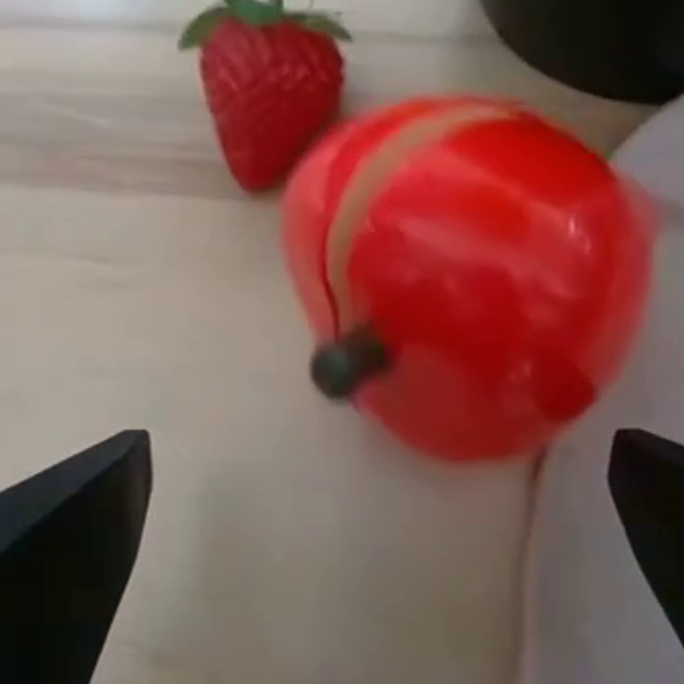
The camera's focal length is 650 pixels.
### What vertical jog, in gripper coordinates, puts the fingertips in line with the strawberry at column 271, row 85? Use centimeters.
up 5.9 cm

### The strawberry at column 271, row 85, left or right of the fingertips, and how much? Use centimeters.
left 2.4 cm

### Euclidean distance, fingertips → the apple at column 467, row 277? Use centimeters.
3.7 cm

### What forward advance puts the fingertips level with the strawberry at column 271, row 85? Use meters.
0.051 m

